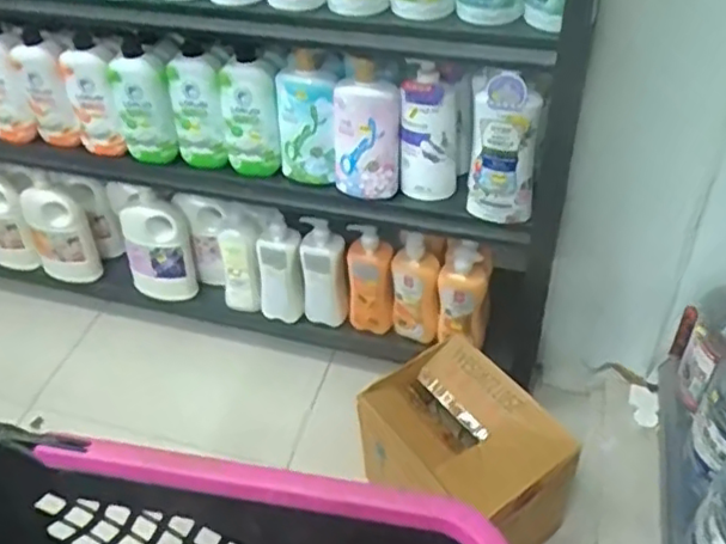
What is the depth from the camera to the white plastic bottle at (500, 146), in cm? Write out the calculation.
Edges: (509, 70), (501, 223)
Real size across the view: about 24.9 cm
Size in the image = sqrt((509 - 501)^2 + (223 - 70)^2) = 153 px
Focal length: about 730 px
Depth = focal length * real size / size in the image = 730 * 24.9 / 153 = 118.8 cm
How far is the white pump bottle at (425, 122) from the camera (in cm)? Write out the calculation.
Edges: (429, 61), (428, 202)
Real size across the view: about 24.1 cm
Size in the image = sqrt((429 - 428)^2 + (202 - 61)^2) = 141 px
Depth = focal length * real size / size in the image = 730 * 24.1 / 141 = 124.8 cm
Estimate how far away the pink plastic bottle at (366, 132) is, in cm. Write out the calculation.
Edges: (373, 80), (372, 200)
Real size across the view: about 20.7 cm
Size in the image = sqrt((373 - 372)^2 + (200 - 80)^2) = 120 px
Depth = focal length * real size / size in the image = 730 * 20.7 / 120 = 125.9 cm
